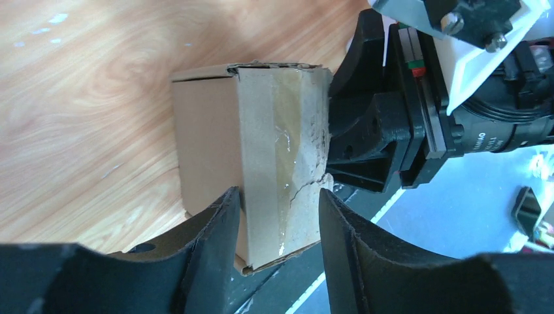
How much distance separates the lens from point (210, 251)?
0.274 ft

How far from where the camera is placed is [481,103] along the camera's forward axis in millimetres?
135

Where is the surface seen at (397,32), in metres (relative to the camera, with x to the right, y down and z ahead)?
(0.056, -0.062, 0.136)

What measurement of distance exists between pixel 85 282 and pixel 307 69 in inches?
5.69

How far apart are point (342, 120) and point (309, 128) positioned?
0.023 m

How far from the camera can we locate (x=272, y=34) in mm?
248

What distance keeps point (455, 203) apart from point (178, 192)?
44.4cm

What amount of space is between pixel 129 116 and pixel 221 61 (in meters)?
0.083

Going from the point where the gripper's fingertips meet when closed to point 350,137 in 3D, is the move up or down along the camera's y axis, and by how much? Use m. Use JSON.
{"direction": "up", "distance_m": 0.030}

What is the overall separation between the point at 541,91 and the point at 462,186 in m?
0.388

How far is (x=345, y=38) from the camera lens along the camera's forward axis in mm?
289

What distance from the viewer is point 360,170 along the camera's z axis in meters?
0.185

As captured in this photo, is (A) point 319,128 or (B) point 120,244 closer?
(A) point 319,128

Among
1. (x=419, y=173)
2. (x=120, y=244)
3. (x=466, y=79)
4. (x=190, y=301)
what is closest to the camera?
(x=190, y=301)

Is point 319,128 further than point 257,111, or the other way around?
point 319,128

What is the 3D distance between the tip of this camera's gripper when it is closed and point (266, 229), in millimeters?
24

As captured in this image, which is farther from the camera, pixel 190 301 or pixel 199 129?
pixel 199 129

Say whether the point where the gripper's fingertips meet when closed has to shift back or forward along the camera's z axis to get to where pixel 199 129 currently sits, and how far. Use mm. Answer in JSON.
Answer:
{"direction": "forward", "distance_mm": 29}

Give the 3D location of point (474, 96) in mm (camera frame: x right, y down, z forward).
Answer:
(93, -31, 135)

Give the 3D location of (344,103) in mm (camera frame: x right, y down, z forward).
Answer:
(38, -34, 171)

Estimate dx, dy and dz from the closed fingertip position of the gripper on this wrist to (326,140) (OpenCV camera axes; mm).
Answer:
(29, -29, 26)

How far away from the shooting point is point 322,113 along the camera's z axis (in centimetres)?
17.0

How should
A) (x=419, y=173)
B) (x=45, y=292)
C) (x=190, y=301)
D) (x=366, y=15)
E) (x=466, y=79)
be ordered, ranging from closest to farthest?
(x=45, y=292) < (x=190, y=301) < (x=466, y=79) < (x=366, y=15) < (x=419, y=173)

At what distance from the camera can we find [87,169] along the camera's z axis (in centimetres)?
19.8

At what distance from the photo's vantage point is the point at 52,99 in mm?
180

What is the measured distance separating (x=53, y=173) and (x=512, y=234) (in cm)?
82.6

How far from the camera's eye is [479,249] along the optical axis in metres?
0.557
